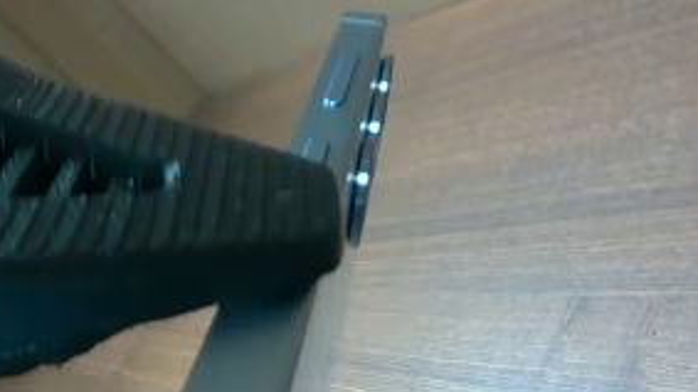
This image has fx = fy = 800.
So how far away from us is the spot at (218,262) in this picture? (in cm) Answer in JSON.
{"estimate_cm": 6.3}
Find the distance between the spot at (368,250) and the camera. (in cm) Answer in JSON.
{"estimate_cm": 50.3}
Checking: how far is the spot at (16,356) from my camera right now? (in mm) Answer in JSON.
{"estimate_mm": 57}
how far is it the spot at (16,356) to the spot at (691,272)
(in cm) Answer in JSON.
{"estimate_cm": 32.6}
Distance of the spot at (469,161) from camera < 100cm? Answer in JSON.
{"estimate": true}
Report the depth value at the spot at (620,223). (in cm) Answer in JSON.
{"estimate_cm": 38.4}
